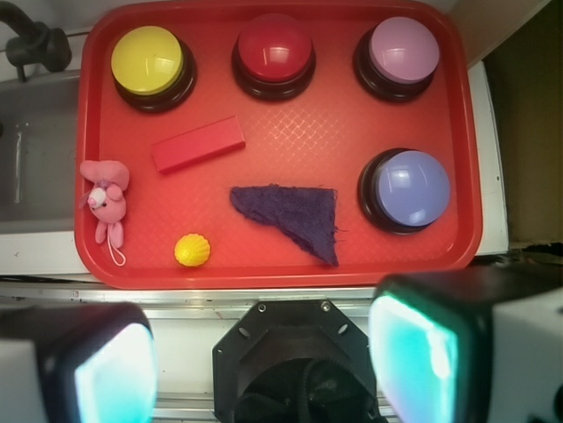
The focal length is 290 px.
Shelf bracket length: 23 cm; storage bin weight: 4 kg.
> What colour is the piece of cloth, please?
The cloth is dark purple.
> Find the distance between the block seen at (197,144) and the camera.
28.2 cm
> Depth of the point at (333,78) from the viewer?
31.7 cm
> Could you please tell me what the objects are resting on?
A red plastic tray.
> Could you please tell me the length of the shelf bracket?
The shelf bracket is 23 cm long.
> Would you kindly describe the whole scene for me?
Seen from above, a tray holds four round push buttons with dark bases, along with a rectangular block, a piece of cloth, a small plush toy and a little ridged object. A sink with a dark tap is partly visible on the left. Parts of the gripper appear along the bottom, with bright bluish-green glows on either side.
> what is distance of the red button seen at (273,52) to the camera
28.4 cm
